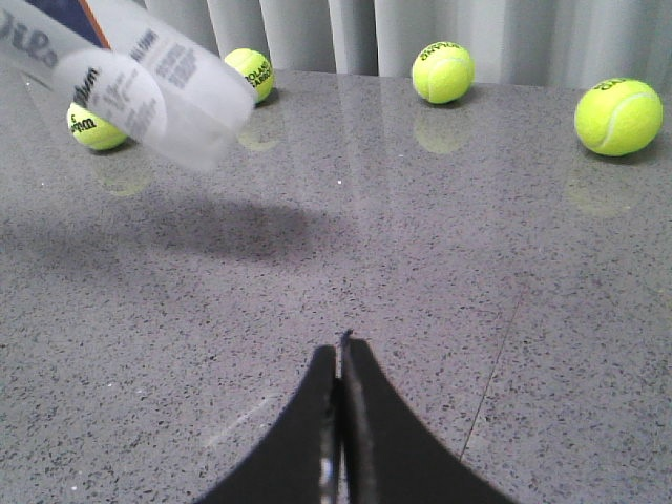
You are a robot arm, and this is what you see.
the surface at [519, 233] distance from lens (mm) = 377
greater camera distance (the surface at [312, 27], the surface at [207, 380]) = surface at [312, 27]
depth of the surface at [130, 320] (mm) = 358
